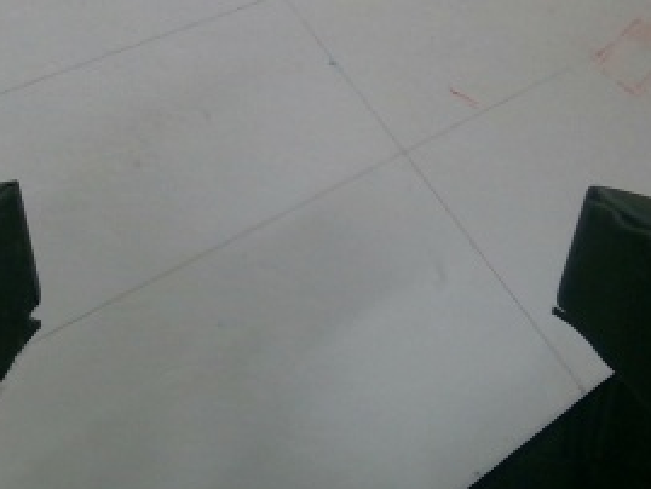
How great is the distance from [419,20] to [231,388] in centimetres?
18.3

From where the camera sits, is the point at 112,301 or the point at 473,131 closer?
the point at 112,301

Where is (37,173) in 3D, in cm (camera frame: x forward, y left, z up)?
(17.5, 10.2, 2.5)

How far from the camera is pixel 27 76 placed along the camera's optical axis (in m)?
0.189

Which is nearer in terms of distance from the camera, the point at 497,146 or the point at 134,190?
the point at 134,190

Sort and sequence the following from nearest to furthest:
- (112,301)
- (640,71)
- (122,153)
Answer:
(112,301)
(122,153)
(640,71)

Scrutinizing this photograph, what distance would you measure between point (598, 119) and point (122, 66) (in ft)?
0.671

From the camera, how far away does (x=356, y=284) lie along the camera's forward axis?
0.187 metres

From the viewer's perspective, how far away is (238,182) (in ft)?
0.630

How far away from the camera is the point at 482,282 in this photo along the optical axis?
0.654 ft

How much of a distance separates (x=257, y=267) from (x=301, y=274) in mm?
15

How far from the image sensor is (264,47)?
0.720ft

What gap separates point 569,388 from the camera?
191mm

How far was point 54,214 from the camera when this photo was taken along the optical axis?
6.74 inches

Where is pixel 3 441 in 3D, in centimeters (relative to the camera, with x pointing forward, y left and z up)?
(14.2, 9.4, -5.8)

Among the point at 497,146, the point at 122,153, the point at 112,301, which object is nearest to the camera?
the point at 112,301

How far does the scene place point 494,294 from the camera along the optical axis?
198 mm

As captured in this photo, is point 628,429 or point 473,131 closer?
point 628,429

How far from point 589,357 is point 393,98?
0.404ft

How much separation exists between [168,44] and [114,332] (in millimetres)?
120

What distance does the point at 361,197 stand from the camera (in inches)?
7.93

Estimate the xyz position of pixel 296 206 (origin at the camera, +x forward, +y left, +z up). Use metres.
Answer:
(0.194, 0.011, 0.014)

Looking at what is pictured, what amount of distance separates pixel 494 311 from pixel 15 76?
199 millimetres
